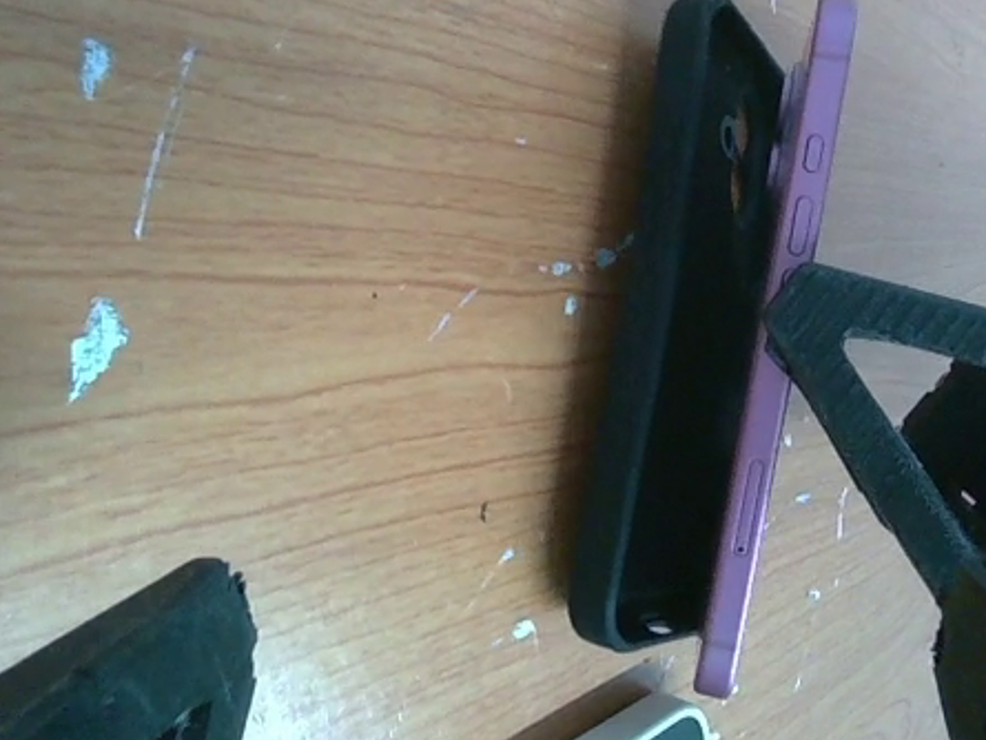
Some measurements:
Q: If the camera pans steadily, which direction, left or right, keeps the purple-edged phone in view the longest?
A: right
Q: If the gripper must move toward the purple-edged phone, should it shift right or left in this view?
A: right
